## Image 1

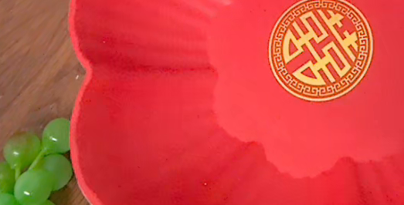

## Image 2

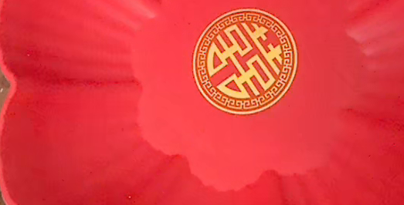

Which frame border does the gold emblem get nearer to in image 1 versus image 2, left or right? right
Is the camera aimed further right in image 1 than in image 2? no
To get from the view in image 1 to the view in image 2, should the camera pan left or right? right
